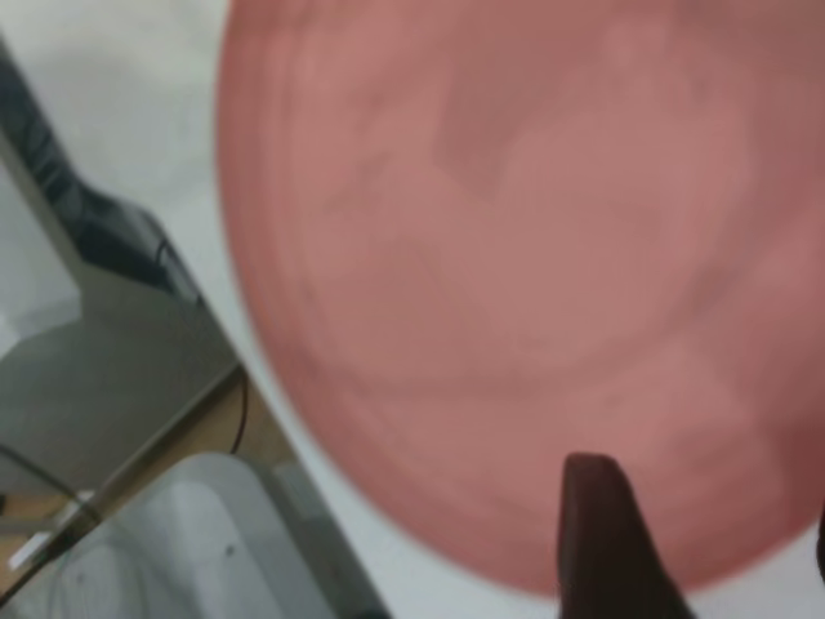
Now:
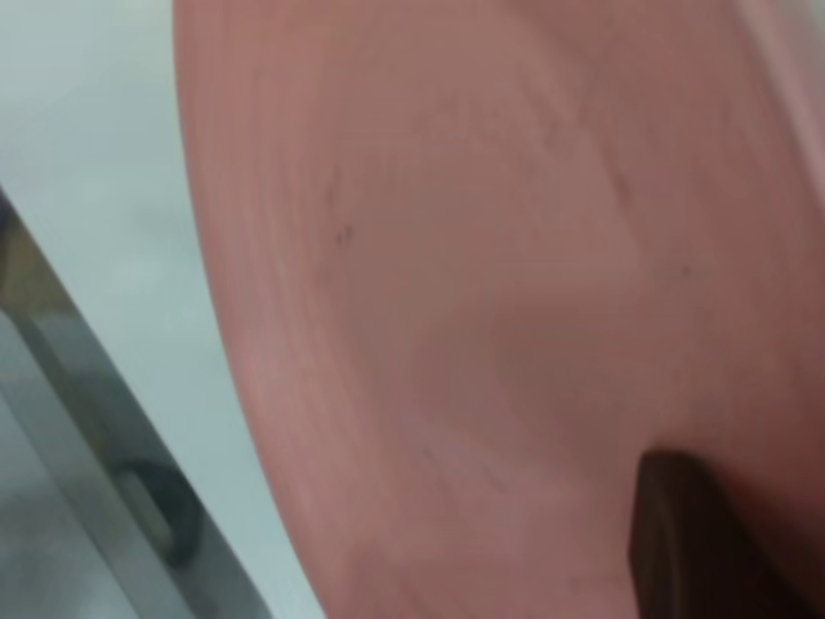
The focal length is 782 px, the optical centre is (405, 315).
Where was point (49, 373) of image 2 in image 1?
[290, 522]
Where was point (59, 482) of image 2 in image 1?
out of view
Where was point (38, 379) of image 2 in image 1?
[280, 529]
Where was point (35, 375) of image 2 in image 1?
[278, 525]
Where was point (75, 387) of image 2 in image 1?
[312, 534]
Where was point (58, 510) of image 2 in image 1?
out of view
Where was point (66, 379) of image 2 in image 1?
[304, 527]
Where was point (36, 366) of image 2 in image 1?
[279, 516]
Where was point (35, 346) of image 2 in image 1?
[277, 496]
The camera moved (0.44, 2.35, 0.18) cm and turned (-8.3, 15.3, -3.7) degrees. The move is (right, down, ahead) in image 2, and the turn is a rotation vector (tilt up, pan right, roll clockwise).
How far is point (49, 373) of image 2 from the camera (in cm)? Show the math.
Match in image 1: (290, 522)
Lens distortion: small
Without the rotation = (290, 522) rotated by (8.3, -15.3, 3.7) degrees = (58, 400)
Parallax in y = 400 − 373 = 27 px
Pixels from centre = 400 − 315 = 85 px
Depth = (focal length × move down − pixels from centre × move ahead) / parallax = (782 × 2.35 − 85 × 0.18) / 27 = (1837.7 − 15.3) / 27 = 1822.4 / 27 = 67.5 cm
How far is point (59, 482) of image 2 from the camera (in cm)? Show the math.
Match in image 1: out of view, so can't triangulate
Depth by eye ≈ 63.0 cm
